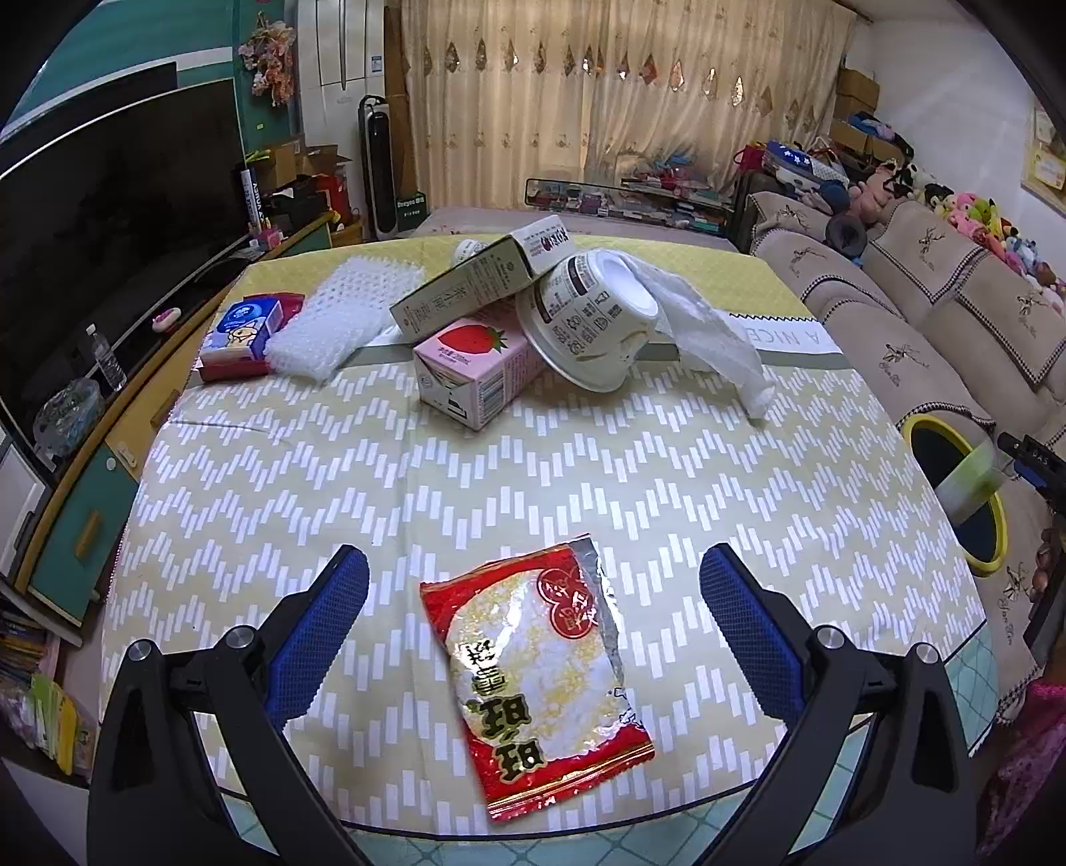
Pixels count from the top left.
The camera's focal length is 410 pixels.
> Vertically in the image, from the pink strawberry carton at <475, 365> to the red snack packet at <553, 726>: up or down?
Down
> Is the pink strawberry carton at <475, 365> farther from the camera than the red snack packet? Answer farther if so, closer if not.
Farther
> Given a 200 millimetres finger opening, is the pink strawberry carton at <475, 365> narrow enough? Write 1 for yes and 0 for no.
1
